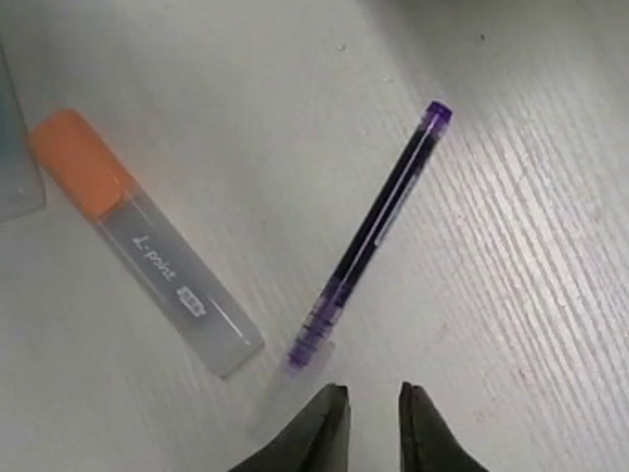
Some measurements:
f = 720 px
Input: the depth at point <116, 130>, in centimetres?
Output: 29.7 centimetres
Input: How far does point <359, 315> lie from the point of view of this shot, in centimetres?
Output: 27.0 centimetres
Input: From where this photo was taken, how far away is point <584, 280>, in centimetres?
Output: 25.8 centimetres
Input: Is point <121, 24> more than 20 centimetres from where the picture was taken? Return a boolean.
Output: true
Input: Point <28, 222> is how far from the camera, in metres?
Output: 0.296 metres
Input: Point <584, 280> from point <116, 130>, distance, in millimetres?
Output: 189 millimetres
